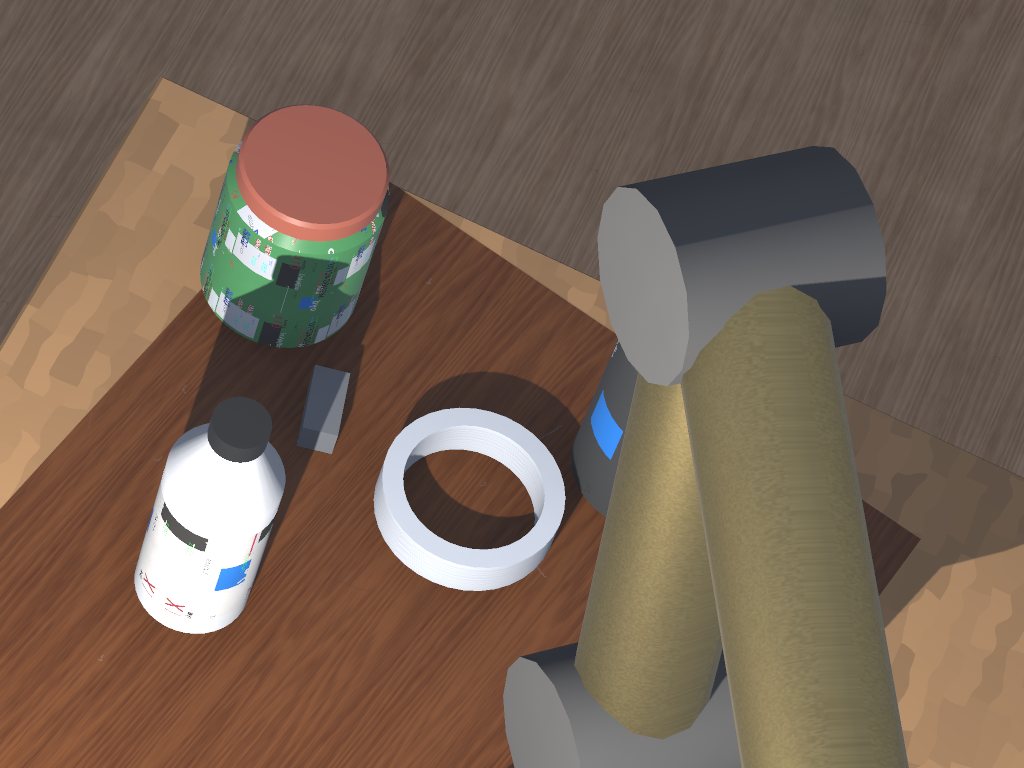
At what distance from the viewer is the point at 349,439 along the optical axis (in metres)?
2.384

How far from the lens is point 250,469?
7.215 feet

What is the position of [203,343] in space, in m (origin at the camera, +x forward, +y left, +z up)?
(2.397, 0.165, 0.022)

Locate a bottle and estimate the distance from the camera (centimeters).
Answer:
(211, 520), 220.9 centimeters

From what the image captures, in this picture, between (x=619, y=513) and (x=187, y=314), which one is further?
(x=187, y=314)

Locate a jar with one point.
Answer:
(295, 226)

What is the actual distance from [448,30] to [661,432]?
5.671ft

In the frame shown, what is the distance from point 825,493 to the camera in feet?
5.942

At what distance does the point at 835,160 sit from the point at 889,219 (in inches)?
68.67

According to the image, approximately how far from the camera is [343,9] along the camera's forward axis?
361.0cm

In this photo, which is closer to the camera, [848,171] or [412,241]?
[848,171]

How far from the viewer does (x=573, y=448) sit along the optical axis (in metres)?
2.400

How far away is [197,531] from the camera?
7.283ft

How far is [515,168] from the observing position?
356.1 centimetres

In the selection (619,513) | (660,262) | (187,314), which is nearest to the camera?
(660,262)

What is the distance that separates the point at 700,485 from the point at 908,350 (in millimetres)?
1726

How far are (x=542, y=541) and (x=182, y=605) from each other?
0.198 meters

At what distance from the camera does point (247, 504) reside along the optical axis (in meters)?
2.208

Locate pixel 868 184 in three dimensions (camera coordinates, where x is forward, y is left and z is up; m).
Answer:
(3.629, -0.288, 0.161)
